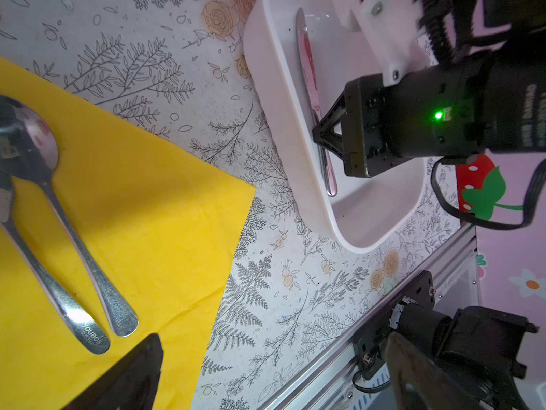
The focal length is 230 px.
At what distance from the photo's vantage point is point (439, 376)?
0.065 m

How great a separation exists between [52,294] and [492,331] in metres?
0.408

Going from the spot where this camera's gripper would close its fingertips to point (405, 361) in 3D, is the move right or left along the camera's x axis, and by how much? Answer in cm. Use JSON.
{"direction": "right", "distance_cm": 4.6}

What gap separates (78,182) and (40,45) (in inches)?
3.30

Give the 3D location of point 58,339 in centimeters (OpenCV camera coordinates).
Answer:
(-14.9, 8.7, 15.6)

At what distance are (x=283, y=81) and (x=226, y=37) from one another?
86 mm

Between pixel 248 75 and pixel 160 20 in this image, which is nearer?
pixel 160 20

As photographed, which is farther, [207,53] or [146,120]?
[207,53]

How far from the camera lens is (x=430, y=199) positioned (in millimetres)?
404

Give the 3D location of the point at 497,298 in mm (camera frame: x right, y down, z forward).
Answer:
(510, 198, 506)

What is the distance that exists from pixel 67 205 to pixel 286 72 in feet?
0.576

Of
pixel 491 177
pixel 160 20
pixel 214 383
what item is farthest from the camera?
pixel 491 177

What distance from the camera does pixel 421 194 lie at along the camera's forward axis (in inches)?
10.41

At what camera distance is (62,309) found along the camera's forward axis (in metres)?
0.155

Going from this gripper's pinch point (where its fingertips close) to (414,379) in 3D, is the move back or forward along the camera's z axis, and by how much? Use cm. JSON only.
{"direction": "back", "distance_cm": 2.0}

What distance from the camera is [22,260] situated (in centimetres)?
14.7

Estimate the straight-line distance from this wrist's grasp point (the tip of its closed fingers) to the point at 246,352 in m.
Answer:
0.167

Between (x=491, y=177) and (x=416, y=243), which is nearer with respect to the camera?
(x=416, y=243)

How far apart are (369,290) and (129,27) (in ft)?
1.231

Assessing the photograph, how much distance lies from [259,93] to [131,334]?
0.221m

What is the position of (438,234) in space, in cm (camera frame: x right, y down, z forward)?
(31.1, 5.3, 42.4)

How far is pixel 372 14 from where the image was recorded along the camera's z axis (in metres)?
0.173

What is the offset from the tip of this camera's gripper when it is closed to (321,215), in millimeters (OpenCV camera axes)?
(44, -46, 116)

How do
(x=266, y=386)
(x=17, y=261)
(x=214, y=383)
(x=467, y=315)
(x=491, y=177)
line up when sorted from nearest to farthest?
(x=17, y=261) < (x=214, y=383) < (x=266, y=386) < (x=467, y=315) < (x=491, y=177)

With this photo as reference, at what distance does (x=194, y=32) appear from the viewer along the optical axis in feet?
0.656

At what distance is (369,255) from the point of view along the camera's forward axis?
324 millimetres

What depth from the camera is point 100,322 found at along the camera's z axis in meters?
0.169
